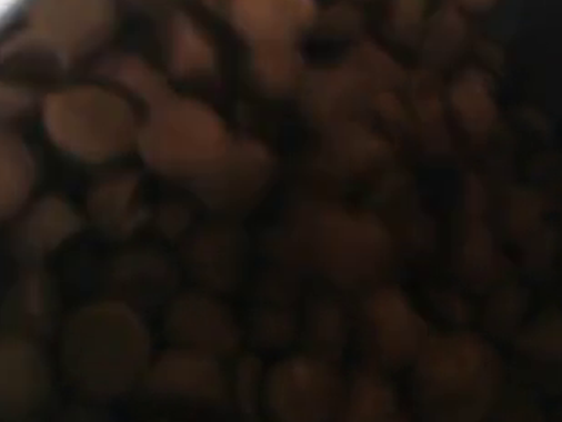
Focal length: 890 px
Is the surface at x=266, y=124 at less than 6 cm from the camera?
No.
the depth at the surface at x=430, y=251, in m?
0.099
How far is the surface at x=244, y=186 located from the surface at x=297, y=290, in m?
0.012
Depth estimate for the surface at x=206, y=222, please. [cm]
9.5
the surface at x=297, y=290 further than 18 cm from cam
No.
